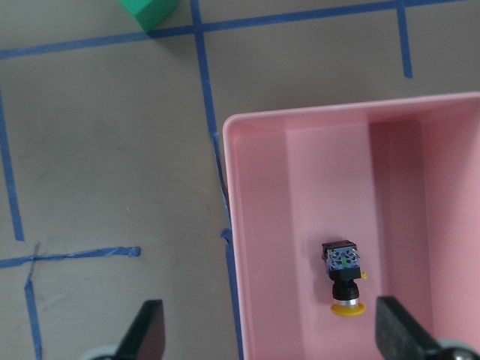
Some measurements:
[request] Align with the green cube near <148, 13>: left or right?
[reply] left
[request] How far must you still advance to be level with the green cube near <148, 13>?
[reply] 22.1 cm
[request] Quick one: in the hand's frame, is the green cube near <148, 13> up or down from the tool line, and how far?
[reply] up 21.0 cm
